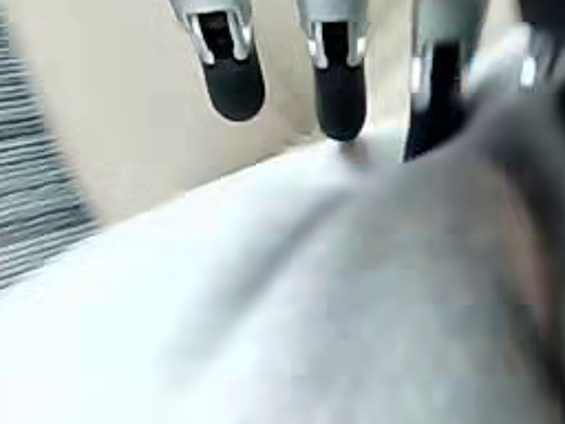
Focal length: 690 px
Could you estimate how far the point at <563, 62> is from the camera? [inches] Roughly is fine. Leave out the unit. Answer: 4
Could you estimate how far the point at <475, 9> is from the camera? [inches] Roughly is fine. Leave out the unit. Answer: 5
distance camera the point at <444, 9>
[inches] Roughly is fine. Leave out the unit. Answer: 5
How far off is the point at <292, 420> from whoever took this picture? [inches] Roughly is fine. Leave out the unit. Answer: 4
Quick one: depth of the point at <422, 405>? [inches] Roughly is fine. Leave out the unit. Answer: 4
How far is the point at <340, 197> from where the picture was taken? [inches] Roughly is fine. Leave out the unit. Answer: 5
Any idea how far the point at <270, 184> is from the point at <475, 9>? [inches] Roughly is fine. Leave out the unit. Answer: 2
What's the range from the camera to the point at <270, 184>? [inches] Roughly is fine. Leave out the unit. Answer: 5
